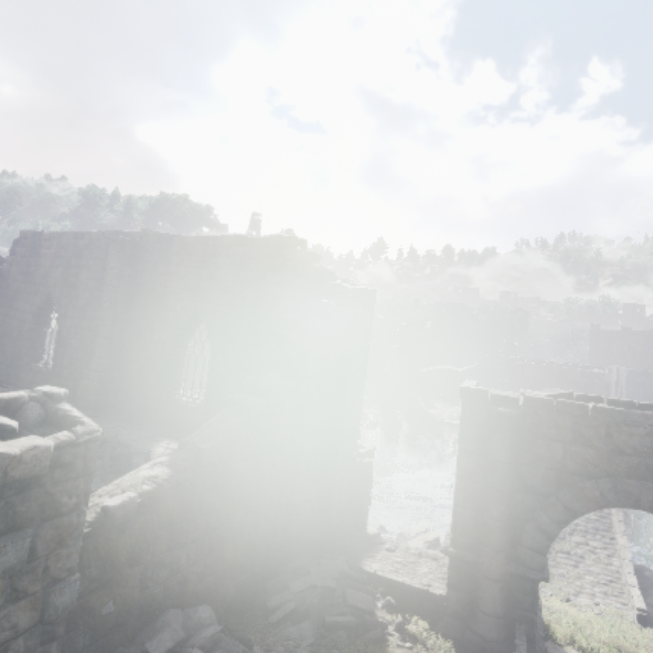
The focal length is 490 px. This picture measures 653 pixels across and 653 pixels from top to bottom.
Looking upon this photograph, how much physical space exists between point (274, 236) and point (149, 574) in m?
10.2

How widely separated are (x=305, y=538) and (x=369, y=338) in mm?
5836

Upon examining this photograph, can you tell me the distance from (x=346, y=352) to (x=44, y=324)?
49.8 feet

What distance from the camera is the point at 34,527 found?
250 inches

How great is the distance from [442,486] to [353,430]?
20236 millimetres

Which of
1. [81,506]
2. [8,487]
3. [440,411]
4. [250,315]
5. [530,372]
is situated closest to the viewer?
[8,487]

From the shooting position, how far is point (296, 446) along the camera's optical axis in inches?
508

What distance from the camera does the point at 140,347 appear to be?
18698 millimetres

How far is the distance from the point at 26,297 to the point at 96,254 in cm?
468

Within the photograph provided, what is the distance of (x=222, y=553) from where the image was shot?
10492mm

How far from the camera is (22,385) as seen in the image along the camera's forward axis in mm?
21815

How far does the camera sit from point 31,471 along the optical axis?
6.14 m

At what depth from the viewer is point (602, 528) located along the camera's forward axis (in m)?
21.4

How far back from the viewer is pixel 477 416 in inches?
467

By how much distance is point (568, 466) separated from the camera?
36.5 ft

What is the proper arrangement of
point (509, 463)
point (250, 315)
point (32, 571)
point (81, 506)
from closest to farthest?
point (32, 571) < point (81, 506) < point (509, 463) < point (250, 315)

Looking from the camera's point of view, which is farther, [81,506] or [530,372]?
[530,372]

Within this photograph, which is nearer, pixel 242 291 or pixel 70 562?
pixel 70 562

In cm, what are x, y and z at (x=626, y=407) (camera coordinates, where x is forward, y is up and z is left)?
(1267, -201, -769)

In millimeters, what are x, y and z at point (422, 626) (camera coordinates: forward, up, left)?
(11779, -6653, -2169)

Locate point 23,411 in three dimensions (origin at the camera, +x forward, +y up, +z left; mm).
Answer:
(7056, -1149, 4221)

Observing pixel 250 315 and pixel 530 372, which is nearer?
pixel 250 315

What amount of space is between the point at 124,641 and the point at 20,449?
422cm
